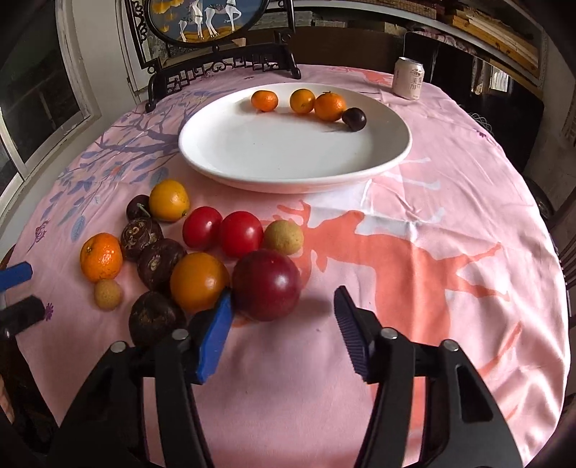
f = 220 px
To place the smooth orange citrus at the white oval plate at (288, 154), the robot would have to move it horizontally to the right in the image.
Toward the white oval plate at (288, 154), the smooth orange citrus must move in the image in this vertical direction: up.
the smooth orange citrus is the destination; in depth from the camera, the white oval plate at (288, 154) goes closer
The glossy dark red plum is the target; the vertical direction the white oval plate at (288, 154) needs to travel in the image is down.
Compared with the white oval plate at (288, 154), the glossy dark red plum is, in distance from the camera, closer.
